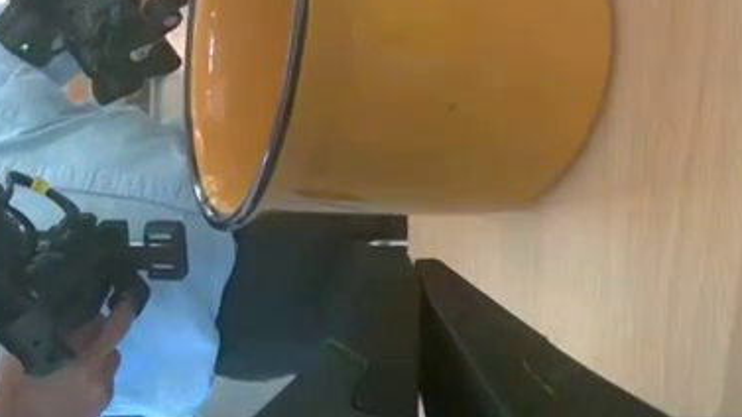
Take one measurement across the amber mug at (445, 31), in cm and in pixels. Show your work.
Real size ≈ 12.6 cm
Edge pixels: (189, 31), (609, 31)
Size in the image = 609 − 189 = 420 px
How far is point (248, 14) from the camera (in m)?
0.20
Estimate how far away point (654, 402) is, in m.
0.16
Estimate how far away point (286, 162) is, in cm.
14.1
